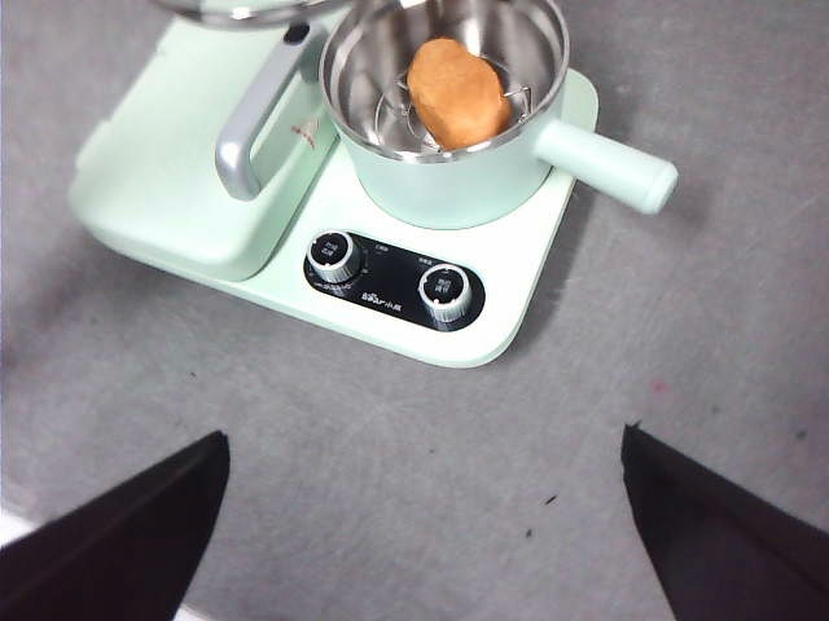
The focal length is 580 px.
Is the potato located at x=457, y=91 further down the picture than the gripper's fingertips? Nope
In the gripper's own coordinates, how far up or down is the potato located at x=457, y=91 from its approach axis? Up: 6.7 centimeters
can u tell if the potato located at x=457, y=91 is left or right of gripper right
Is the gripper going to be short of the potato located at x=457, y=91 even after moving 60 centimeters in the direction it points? Nope
